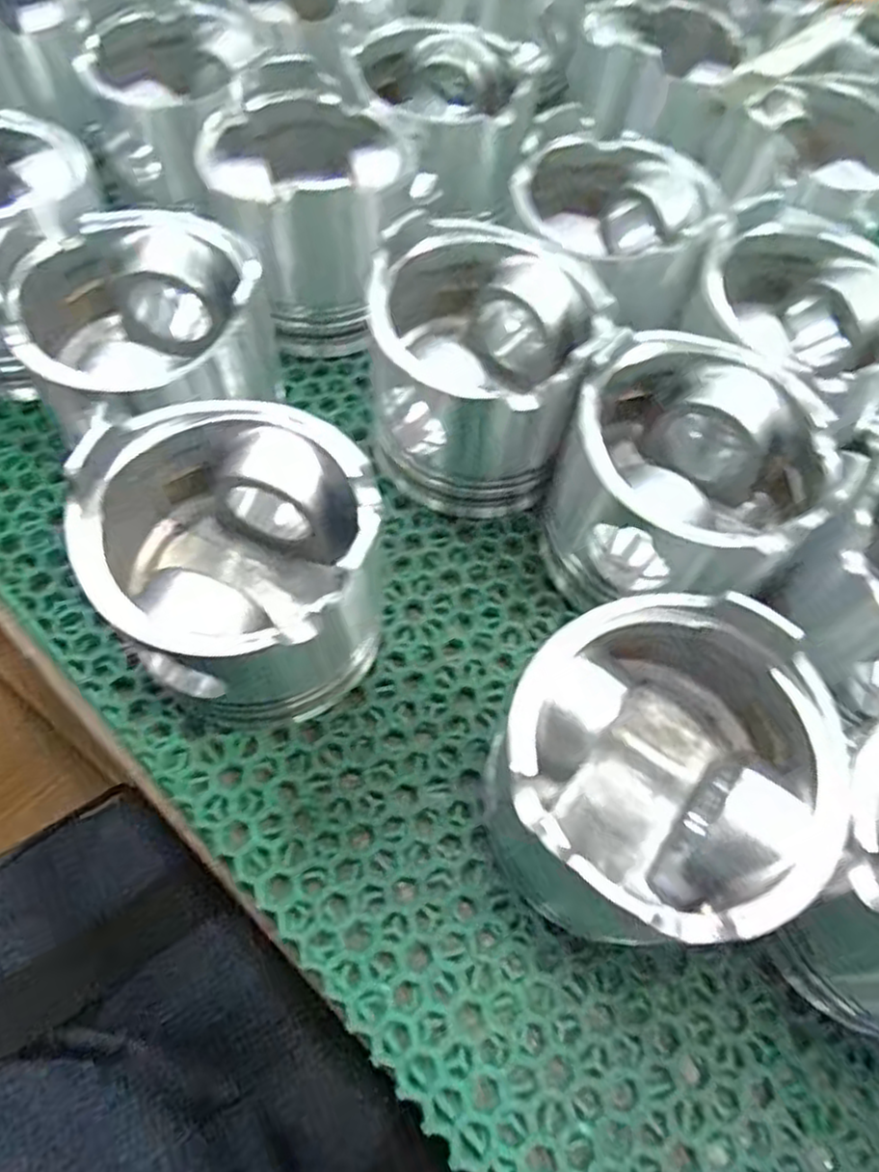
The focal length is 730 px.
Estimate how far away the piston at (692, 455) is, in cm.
27.9
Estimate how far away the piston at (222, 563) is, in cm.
25.5
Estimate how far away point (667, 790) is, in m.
0.190
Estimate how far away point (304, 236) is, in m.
0.306
